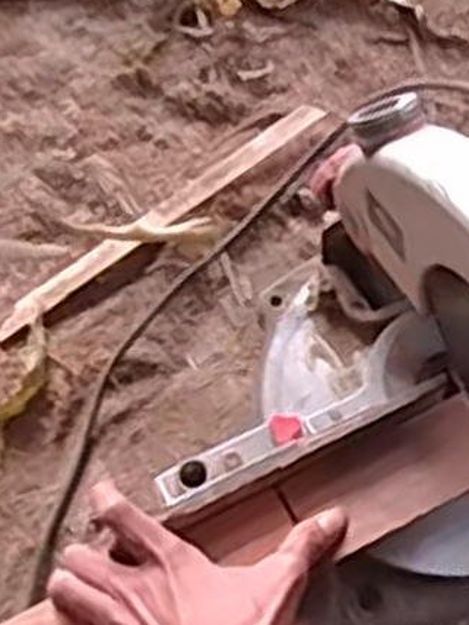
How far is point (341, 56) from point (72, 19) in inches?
7.74

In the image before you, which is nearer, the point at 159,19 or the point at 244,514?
the point at 244,514

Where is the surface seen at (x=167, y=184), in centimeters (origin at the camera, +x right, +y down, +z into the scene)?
(-4.5, -8.8, 80.3)

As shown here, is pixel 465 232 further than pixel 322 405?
No

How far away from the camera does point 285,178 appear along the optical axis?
31.68 inches

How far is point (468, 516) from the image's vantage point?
67.0 cm

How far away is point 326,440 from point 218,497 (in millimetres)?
69

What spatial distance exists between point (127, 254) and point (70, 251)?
3.9 centimetres

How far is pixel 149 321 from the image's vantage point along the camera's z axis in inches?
30.37

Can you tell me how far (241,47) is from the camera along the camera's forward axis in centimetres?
84.5

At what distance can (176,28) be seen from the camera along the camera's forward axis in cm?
84.9

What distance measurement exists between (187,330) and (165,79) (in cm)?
19.1

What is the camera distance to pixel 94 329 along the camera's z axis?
767mm

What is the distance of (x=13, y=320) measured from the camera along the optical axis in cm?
76.9

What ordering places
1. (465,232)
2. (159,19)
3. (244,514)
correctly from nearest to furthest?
1. (465,232)
2. (244,514)
3. (159,19)

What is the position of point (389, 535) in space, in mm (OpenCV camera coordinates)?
(88, 127, 656)

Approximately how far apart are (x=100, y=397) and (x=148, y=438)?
1.62 inches

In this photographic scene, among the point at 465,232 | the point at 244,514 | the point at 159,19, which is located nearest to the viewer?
the point at 465,232

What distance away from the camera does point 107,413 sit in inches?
29.50

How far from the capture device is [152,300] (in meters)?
0.78

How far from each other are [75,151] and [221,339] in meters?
0.17

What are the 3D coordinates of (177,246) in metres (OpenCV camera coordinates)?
(-0.037, -0.044, 0.783)
